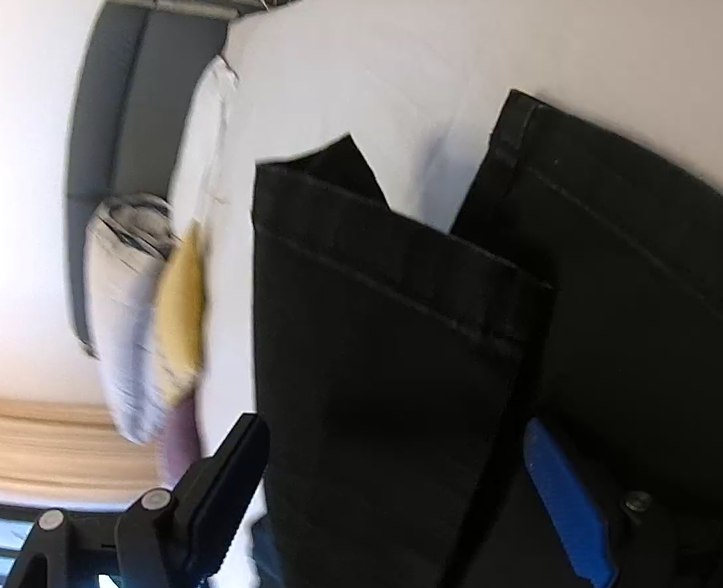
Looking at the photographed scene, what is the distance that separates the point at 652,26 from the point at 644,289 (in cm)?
7.4

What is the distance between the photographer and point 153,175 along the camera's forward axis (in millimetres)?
1547

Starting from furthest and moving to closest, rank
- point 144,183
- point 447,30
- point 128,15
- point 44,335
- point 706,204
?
point 44,335, point 144,183, point 128,15, point 447,30, point 706,204

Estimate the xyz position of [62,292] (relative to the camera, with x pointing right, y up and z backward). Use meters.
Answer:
(-1.667, 0.021, -1.830)

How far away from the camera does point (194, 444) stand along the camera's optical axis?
40.47 inches

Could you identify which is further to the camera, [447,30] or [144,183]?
[144,183]

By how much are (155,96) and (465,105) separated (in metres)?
1.69

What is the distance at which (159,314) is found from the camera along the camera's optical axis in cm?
98.9

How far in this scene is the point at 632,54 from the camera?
7.8 cm

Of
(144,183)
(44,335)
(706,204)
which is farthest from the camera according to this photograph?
(44,335)

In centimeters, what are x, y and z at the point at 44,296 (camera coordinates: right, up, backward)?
(-178.3, 0.1, -179.1)

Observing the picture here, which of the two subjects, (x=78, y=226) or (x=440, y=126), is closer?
(x=440, y=126)

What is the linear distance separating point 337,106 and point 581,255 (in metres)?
0.20

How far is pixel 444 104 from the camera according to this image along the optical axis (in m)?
0.15

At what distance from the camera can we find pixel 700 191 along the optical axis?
74mm

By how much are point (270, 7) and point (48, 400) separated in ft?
8.76

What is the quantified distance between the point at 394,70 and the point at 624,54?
0.435 ft

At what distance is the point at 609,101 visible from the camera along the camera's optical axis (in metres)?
0.09

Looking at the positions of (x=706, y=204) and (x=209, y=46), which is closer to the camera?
(x=706, y=204)

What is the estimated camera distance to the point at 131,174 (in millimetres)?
1526

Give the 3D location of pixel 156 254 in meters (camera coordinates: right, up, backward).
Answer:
(-0.747, 0.147, -1.355)

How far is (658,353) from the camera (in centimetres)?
8.8

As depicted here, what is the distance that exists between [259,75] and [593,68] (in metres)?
0.67
